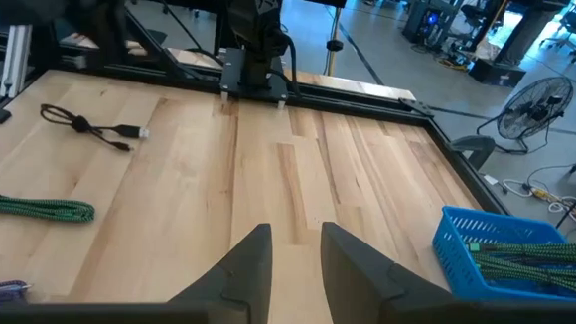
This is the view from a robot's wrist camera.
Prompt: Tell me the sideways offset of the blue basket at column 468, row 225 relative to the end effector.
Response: 0.237 meters right.

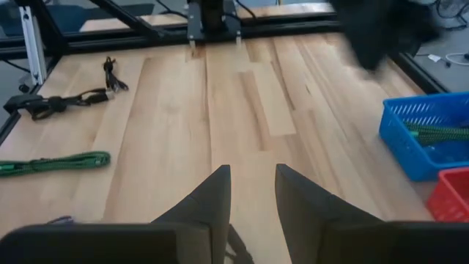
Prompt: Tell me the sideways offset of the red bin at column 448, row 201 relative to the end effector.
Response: 0.218 meters right.

